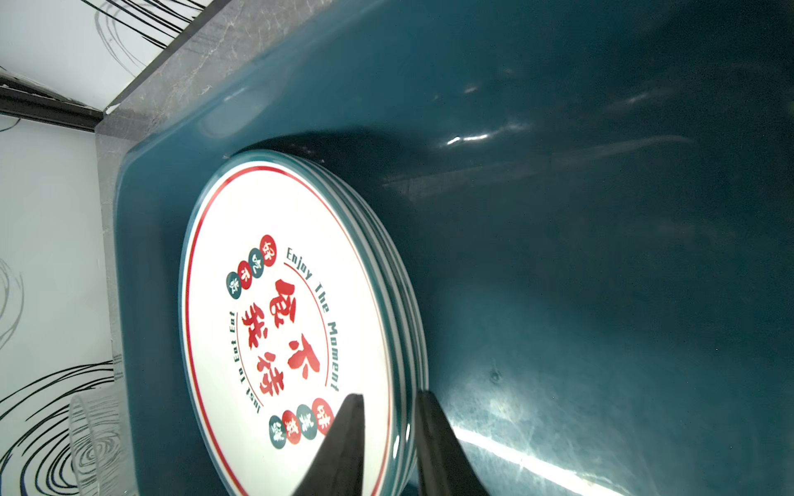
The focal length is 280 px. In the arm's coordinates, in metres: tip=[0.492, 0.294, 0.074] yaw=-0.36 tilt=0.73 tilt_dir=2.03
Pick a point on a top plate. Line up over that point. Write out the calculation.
Top plate: pixel (279, 321)
Where the gripper would land: (397, 392)
Error right in the image ≈ -0.096 m
Error up in the image ≈ 0.008 m
Image right, in the arm's axes = (cos(yaw), sin(yaw)) = (cos(-0.36), sin(-0.36)) = (0.936, -0.352)
Image up, in the arm's axes = (-sin(yaw), cos(yaw)) = (0.352, 0.936)
Move = error right * image right + error up * image up = -0.096 * (0.936, -0.352) + 0.008 * (0.352, 0.936) = (-0.087, 0.041) m
Goal = tip + move = (0.492, 0.294) + (-0.087, 0.041) = (0.405, 0.335) m
Length of the move = sqrt((-0.087)^2 + 0.041^2) = 0.096 m
Lined up before moving (within 0.02 m)? 0.096 >= 0.02, so no
